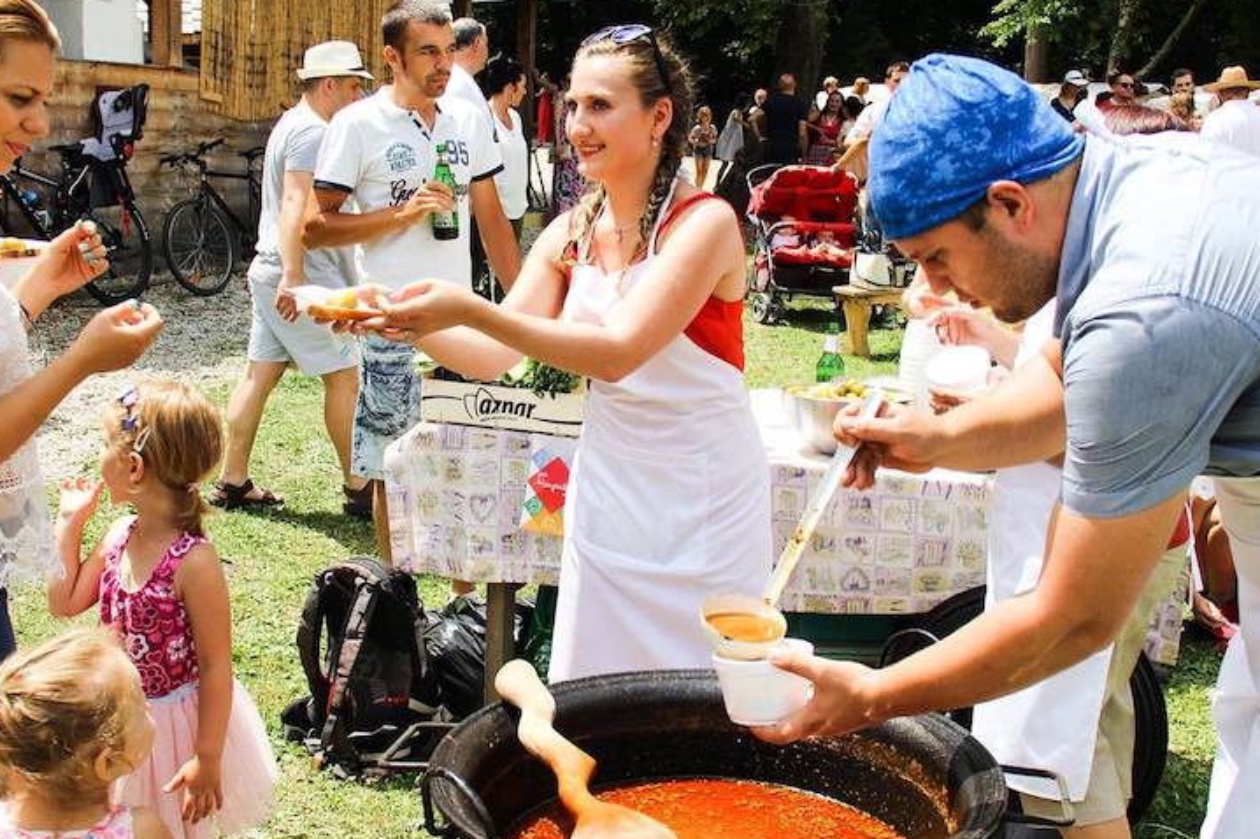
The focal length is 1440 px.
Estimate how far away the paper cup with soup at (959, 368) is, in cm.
319.7
